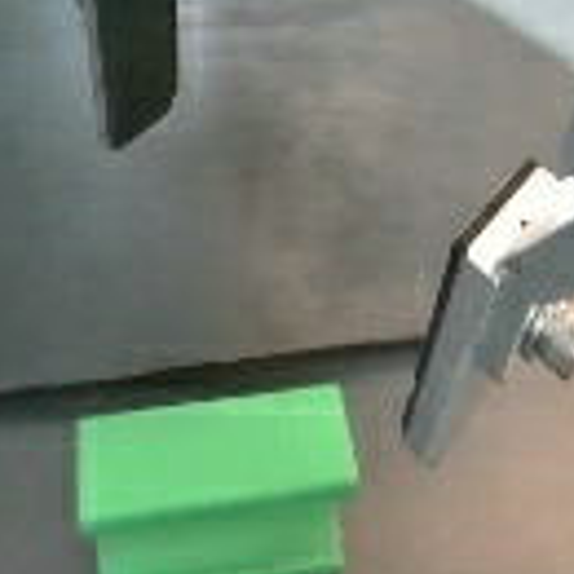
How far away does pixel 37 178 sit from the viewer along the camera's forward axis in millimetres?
320

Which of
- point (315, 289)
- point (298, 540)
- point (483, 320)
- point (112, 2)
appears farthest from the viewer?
point (315, 289)

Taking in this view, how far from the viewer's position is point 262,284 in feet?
1.108

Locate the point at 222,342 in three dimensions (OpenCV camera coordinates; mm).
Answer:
(-31, 20, 334)

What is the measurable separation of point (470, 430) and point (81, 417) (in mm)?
187

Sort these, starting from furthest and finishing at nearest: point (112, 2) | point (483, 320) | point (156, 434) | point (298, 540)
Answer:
point (298, 540) > point (156, 434) > point (112, 2) > point (483, 320)

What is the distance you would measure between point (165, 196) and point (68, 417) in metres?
0.092

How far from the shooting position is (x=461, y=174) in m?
0.354

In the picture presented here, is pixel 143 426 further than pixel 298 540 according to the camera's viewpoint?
No

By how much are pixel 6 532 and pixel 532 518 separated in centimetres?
23.4

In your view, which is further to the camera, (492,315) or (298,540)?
(298,540)

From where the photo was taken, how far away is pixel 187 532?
263 mm

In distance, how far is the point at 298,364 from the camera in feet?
1.141

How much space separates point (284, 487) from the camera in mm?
244

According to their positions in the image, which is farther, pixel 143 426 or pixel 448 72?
pixel 448 72

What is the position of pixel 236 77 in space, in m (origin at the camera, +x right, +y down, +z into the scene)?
(-0.025, -0.074, 0.335)

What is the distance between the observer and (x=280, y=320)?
0.339 metres

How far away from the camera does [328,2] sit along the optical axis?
1.126ft

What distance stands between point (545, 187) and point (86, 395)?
0.853 ft

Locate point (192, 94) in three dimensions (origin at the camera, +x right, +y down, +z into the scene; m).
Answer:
(-0.045, -0.067, 0.332)

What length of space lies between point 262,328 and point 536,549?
0.144m

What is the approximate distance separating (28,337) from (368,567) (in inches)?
6.91

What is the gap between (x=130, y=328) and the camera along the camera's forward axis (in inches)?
12.87
